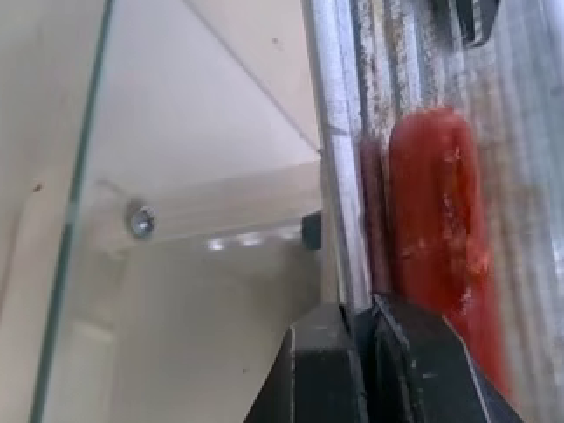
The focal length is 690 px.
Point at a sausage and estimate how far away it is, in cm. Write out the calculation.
Location: (439, 210)
Edge pixels: (394, 260), (489, 248)
Span in pixels = √((489 − 394)² + (260 − 248)²) = 96 px
Physical span ≈ 1.5 cm
Depth = focal length × physical span / span in pixels = 690 × 1.5 / 96 = 10.8 cm
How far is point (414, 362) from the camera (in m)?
0.072
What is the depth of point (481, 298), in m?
0.106
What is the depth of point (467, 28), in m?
0.147
